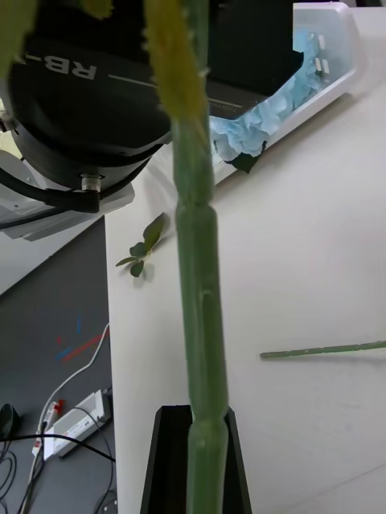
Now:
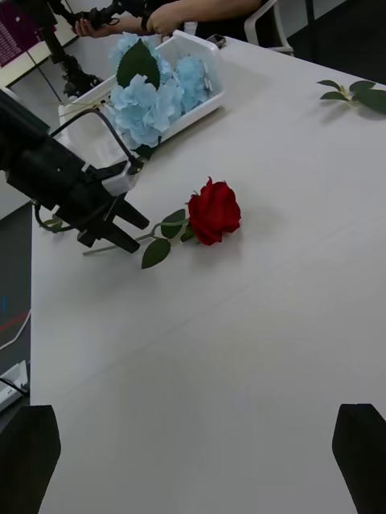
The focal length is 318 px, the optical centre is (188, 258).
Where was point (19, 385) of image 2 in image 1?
[96, 418]
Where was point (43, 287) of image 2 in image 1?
[126, 351]
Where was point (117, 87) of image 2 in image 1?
hidden
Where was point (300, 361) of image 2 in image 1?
out of view
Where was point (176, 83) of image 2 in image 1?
hidden
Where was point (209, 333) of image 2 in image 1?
out of view
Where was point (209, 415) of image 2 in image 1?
out of view
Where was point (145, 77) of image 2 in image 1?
hidden
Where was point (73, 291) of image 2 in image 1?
[167, 364]
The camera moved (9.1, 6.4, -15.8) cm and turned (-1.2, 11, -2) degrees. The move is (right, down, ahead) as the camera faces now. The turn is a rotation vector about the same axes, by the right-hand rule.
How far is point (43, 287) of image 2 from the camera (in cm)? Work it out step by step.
Same point in image 1: (126, 351)
Lens distortion: small
Without the rotation = (126, 351) rotated by (1.2, -11, 2) degrees = (57, 346)
Shift in y = 346 − 287 = 59 px
Pixels from centre = 346 − 258 = 88 px
Depth = (focal length × move down − pixels from centre × move ahead) / shift = (318 × 6.4 − 88 × (-15.8)) / 59 = (2035.2 − (-1390.4)) / 59 = 3425.6 / 59 = 58.1 cm
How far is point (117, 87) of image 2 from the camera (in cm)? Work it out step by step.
Same point in image 1: hidden, so can't triangulate
Depth ≈ 61.2 cm
